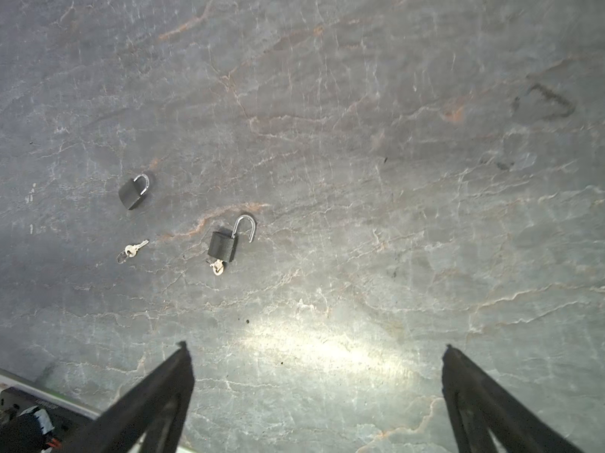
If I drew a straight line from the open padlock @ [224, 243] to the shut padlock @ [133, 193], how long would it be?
Roughly 163 millimeters.
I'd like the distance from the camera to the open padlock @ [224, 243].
Approximately 317 millimeters.
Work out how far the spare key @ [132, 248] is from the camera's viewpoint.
Roughly 377 millimeters.
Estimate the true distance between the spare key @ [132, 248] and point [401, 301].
Around 365 millimeters.
